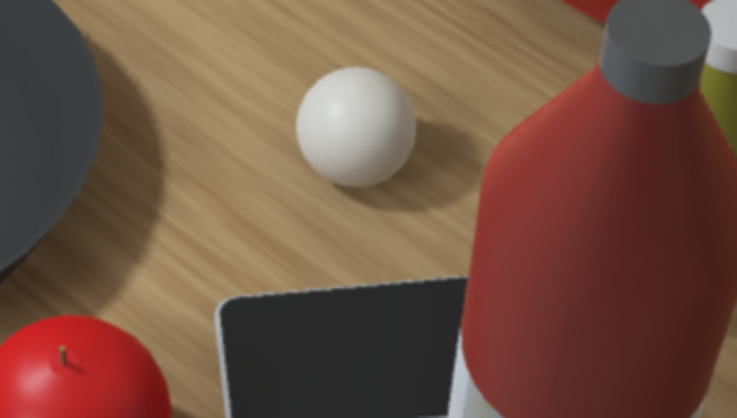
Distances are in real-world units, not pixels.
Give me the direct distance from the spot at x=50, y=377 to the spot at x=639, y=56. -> Approximately 30.6cm
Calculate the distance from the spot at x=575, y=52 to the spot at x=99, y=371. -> Approximately 34.2cm
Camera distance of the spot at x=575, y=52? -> Approximately 95.5cm
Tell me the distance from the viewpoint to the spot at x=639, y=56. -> Approximately 52.0cm
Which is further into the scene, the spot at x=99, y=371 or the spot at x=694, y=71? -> The spot at x=99, y=371
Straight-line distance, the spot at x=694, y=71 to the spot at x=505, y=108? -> Approximately 40.3cm
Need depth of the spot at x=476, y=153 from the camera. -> Approximately 90.8cm
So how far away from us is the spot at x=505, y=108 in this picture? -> Approximately 92.8cm
